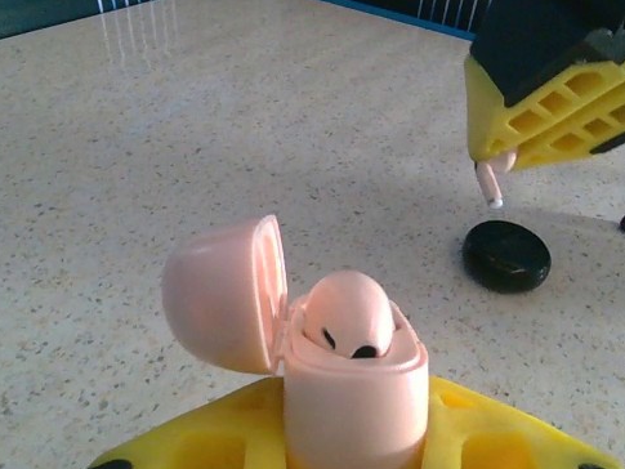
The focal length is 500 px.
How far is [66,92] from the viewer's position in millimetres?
422

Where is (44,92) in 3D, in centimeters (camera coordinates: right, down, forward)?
(-21.8, -11.6, 41.9)

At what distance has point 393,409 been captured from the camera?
0.202ft

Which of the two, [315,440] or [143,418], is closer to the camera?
[315,440]

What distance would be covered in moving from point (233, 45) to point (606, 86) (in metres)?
0.440

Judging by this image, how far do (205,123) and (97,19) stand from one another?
26.5 centimetres

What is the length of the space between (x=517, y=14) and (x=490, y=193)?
6.5cm

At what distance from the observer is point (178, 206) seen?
31.5cm

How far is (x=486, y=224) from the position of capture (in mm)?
287

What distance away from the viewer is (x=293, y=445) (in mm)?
66

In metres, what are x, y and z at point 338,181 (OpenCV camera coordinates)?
(0.018, -0.037, 0.347)

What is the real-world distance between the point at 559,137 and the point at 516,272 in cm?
10.2

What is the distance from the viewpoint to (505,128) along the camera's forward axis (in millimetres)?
176

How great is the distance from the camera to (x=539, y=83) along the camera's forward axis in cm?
15.5

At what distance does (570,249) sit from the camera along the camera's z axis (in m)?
0.304

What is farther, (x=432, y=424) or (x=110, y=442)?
(x=110, y=442)

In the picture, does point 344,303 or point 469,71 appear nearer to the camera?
point 344,303

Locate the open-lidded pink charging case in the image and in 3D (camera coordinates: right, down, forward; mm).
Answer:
(352,412), at (5, 22, 61)
